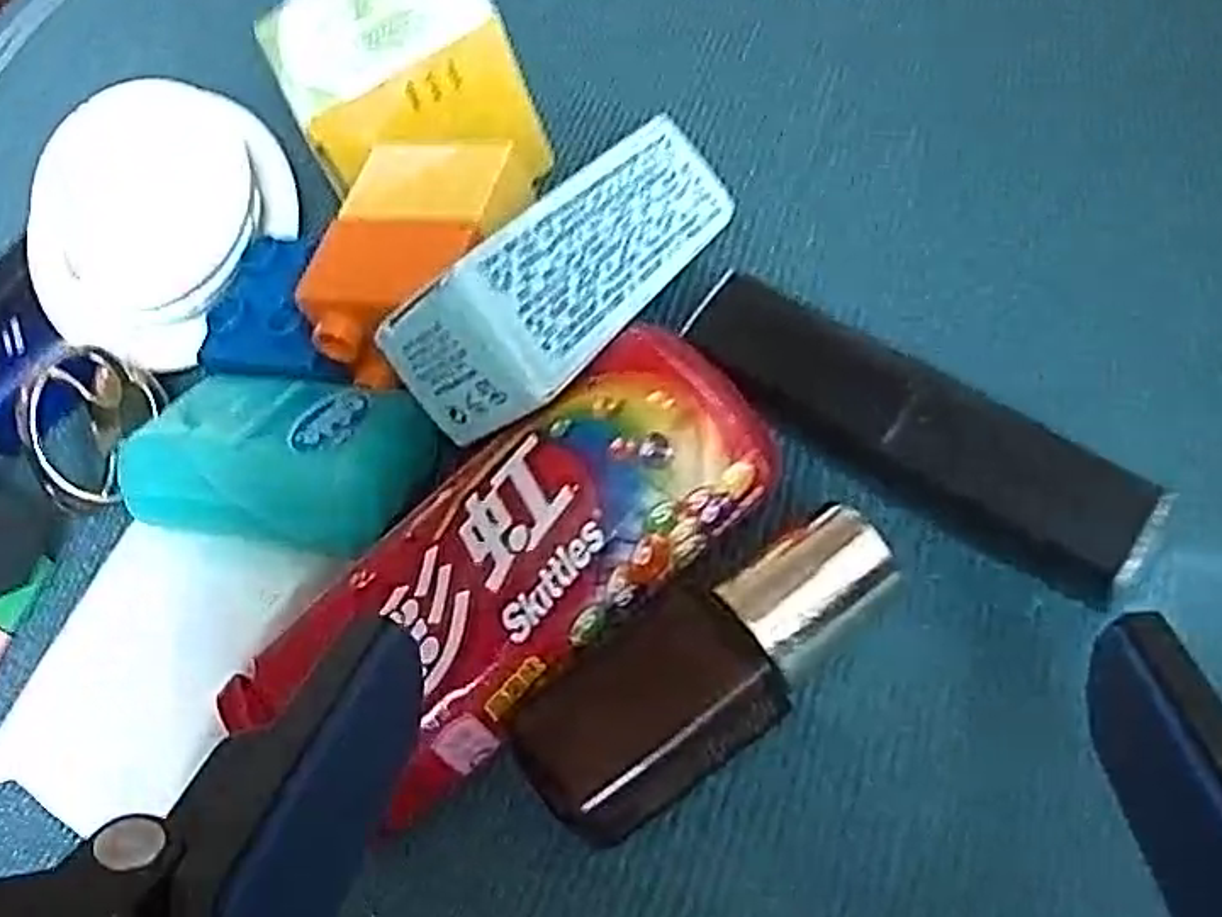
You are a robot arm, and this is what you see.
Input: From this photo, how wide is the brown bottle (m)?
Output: 0.023 metres
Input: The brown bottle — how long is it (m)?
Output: 0.056 metres
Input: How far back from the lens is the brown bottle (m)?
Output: 0.128 metres
